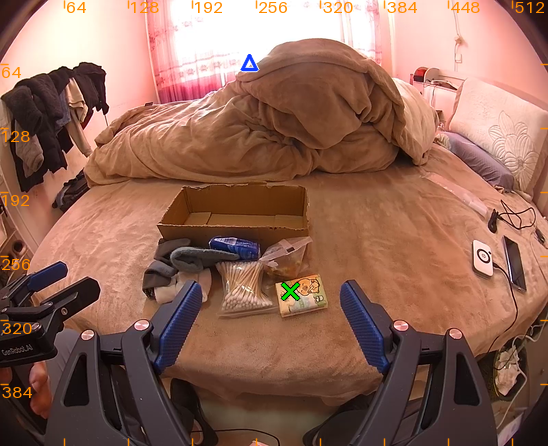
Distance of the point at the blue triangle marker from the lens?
It's about 2076 mm away.
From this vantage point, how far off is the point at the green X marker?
Approximately 272 mm.
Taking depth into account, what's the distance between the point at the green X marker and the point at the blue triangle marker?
approx 2799 mm
